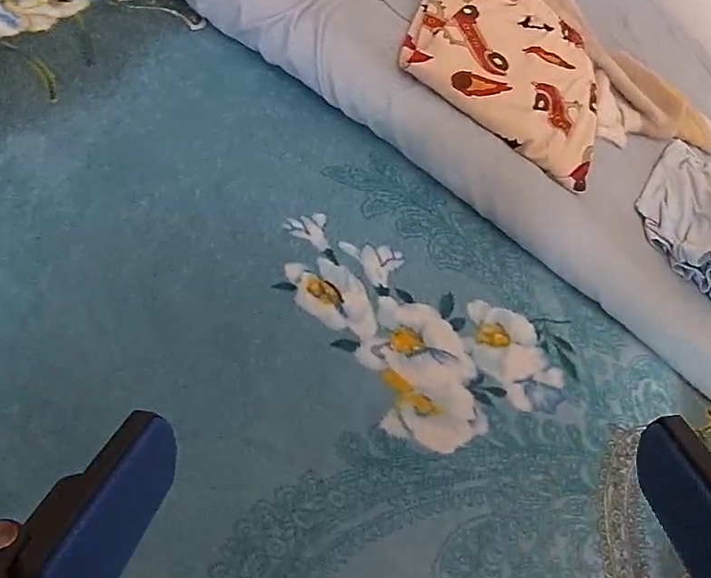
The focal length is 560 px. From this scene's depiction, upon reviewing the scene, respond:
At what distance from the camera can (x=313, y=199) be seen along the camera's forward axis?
41.3 cm

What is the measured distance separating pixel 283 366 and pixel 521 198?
25.0 centimetres

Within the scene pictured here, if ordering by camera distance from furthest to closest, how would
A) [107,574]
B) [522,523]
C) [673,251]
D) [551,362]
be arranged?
[673,251] → [551,362] → [522,523] → [107,574]

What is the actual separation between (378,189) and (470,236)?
8.7 centimetres

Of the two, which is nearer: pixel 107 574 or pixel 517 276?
pixel 107 574

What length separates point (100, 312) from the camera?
30.3 centimetres

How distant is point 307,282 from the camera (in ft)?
1.24

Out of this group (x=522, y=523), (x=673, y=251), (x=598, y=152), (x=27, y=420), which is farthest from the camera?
(x=598, y=152)

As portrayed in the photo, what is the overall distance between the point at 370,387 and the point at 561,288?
217 mm

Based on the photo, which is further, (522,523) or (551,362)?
(551,362)

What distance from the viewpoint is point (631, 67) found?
0.69 m

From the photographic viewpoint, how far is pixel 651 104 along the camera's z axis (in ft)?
2.02

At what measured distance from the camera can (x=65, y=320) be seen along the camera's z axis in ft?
0.95

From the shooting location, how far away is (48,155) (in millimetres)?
332

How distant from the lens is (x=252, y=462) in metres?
0.30

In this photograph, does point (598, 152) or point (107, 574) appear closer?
point (107, 574)

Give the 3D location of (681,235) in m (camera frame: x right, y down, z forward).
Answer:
(0.338, -0.052, 0.511)

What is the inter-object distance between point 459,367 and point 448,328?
3.1 centimetres

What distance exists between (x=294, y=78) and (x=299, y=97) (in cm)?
2.2

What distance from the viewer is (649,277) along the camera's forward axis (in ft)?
1.55

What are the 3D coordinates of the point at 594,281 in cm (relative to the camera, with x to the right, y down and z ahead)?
(21.0, -0.5, 46.3)

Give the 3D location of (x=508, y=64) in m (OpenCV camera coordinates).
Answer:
(0.144, -0.213, 0.488)

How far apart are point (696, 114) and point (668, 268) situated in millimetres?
476
